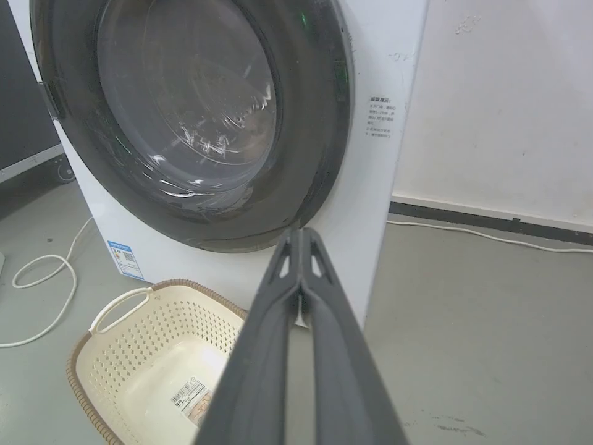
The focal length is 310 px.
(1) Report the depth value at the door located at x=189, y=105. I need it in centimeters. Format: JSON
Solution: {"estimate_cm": 48.2}
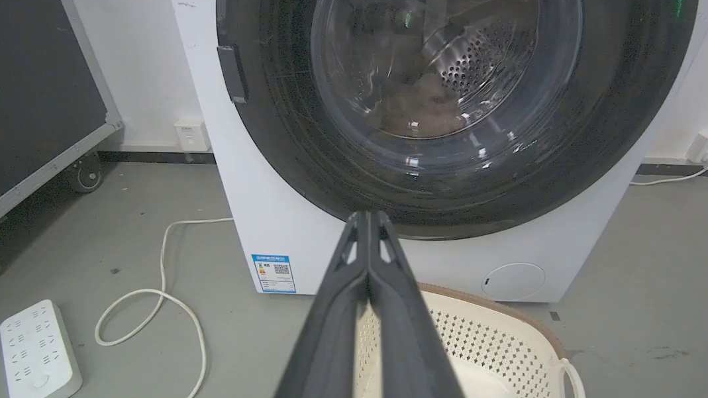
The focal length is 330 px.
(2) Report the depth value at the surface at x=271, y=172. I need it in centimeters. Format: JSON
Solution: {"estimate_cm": 49.1}
